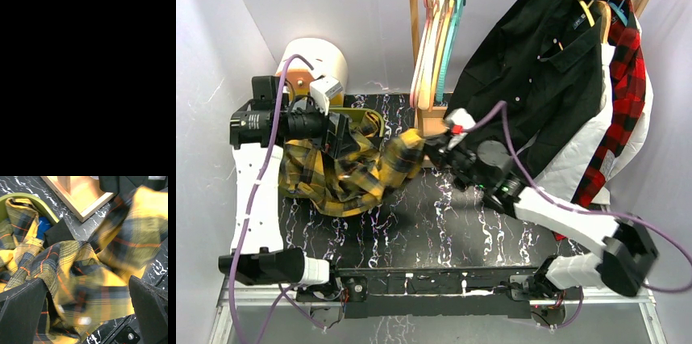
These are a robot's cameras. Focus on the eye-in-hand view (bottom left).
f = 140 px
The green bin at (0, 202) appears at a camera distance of 30 centimeters.
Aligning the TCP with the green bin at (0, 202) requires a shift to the left.
